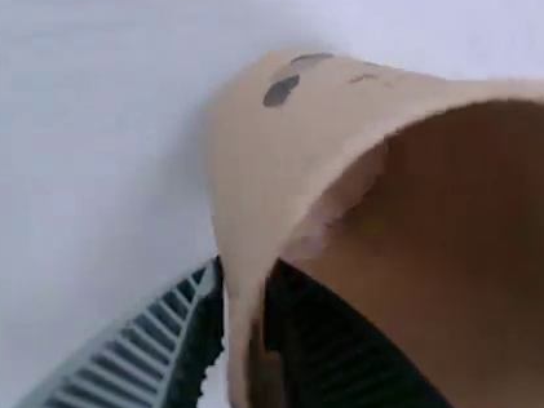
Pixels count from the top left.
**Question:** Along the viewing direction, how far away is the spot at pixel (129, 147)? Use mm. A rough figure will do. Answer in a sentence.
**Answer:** The distance between the lens and the spot at pixel (129, 147) is 176 millimetres.

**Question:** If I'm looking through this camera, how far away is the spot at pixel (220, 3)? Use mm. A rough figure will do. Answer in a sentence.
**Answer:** The camera is separated from the spot at pixel (220, 3) by 158 millimetres.

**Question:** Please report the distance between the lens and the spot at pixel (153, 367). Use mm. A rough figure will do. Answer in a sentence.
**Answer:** From where the picture was taken, the spot at pixel (153, 367) is about 97 millimetres away.

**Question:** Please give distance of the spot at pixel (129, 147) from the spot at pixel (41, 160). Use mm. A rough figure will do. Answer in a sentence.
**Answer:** A string stretched from the spot at pixel (129, 147) to the spot at pixel (41, 160) would measure 29 millimetres.

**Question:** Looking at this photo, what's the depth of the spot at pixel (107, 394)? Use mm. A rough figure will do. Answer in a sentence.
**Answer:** The distance between the camera and the spot at pixel (107, 394) comes out to 91 millimetres.

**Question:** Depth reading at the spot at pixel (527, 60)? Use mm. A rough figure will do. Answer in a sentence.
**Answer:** The camera sees the spot at pixel (527, 60) at a depth of 159 millimetres.

